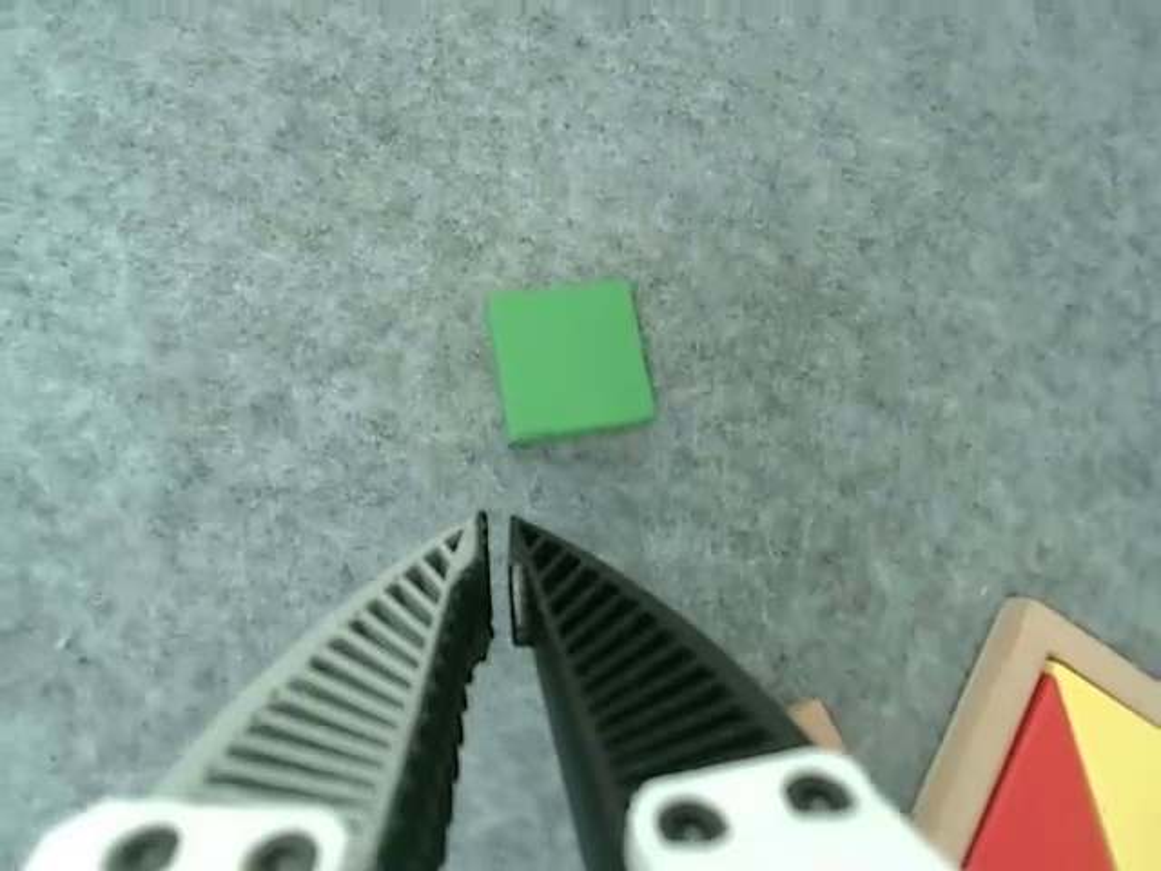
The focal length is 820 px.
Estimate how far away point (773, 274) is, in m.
0.190
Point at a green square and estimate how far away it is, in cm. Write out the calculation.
Location: (570, 358)
Endpoints: (558, 285), (583, 434)
Span in pixels = sqrt((583 - 558)**2 + (434 - 285)**2) = 151 px
True span ~ 3.2 cm
Distance = focal length * true span / span in pixels = 820 * 3.2 / 151 = 17.4 cm
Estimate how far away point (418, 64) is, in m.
0.178
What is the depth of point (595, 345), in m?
0.174
